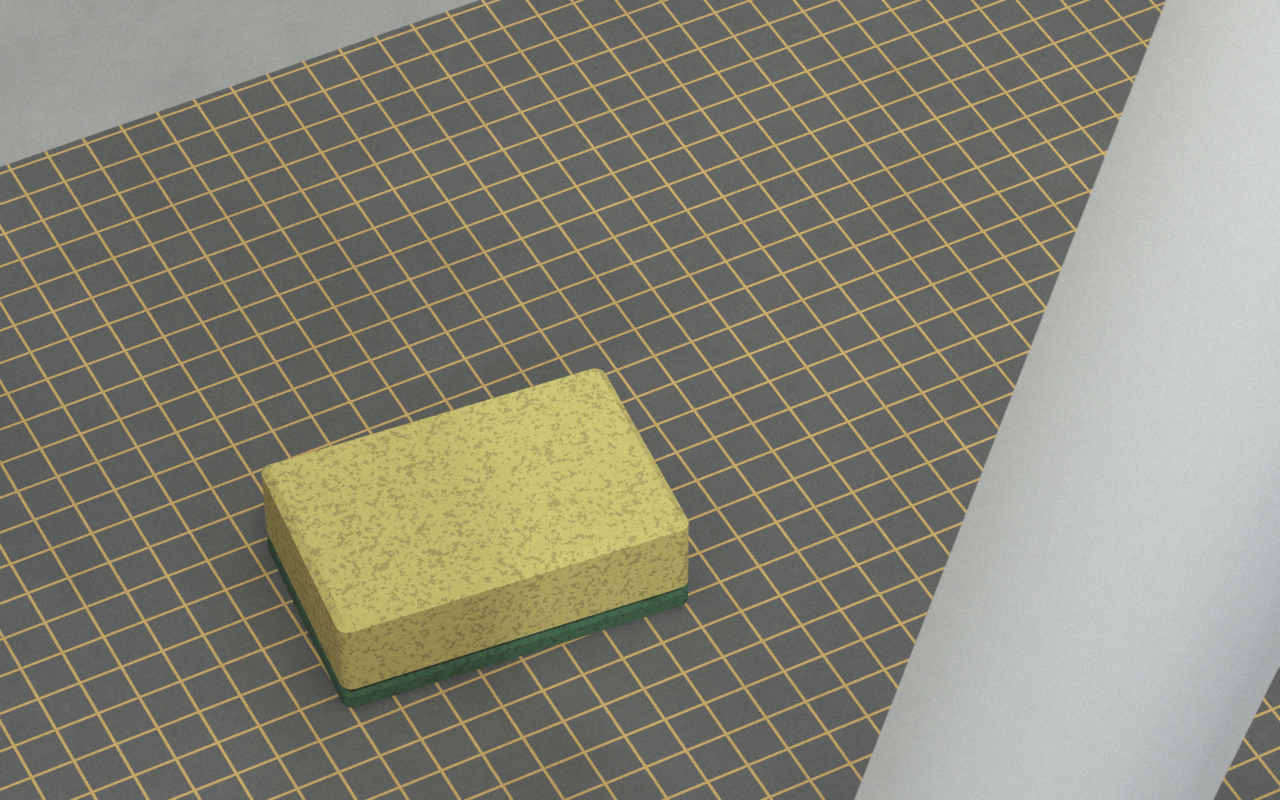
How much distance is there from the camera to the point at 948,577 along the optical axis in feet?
2.477

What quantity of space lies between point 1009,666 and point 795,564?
1.652ft

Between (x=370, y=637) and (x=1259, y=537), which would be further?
(x=370, y=637)

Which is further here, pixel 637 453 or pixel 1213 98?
pixel 637 453

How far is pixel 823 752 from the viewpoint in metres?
1.199

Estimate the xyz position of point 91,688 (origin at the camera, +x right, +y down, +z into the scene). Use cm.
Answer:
(-13.6, 7.1, 121.4)

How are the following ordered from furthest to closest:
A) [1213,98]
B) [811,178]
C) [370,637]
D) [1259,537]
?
[811,178], [370,637], [1259,537], [1213,98]

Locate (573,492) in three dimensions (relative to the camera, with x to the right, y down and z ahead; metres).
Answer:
(-0.016, 0.023, 1.217)

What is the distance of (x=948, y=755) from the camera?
2.505 feet

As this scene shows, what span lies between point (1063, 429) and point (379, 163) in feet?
2.159

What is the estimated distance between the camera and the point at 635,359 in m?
1.292

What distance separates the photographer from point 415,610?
3.912 ft

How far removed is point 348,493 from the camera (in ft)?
3.992

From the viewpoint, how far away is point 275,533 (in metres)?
1.229

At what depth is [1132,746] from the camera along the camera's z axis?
2.431ft

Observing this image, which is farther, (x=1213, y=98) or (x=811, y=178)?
(x=811, y=178)

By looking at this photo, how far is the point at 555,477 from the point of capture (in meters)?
1.220

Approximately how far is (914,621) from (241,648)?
0.168 metres

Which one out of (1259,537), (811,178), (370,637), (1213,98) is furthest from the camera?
(811,178)

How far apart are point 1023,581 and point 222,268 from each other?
616mm

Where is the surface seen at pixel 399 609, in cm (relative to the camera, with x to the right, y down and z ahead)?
(-5.8, 5.1, 119.1)

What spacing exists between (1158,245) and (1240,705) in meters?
0.105

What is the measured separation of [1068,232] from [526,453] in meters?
0.184
